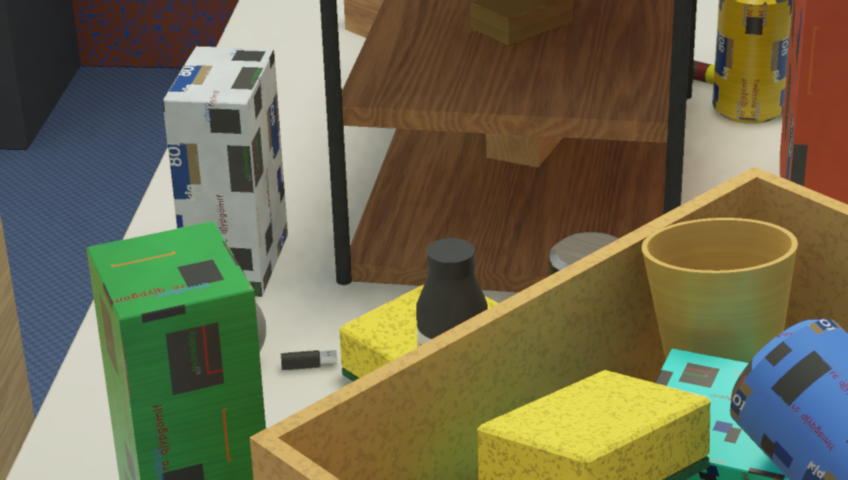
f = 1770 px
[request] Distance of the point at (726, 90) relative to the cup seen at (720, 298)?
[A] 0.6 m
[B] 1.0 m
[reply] A
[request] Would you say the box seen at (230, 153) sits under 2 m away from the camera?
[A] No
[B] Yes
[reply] B
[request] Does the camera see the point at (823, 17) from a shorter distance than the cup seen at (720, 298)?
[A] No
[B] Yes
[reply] A
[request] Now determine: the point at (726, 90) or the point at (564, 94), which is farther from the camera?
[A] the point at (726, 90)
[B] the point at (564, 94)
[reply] A
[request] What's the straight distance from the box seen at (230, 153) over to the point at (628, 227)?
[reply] 0.3 m
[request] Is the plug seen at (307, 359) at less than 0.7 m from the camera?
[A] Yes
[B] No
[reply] B
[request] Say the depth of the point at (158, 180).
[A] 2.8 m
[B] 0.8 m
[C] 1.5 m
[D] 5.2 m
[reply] C
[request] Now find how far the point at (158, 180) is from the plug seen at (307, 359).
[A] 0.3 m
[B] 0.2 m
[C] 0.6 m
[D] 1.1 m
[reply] A
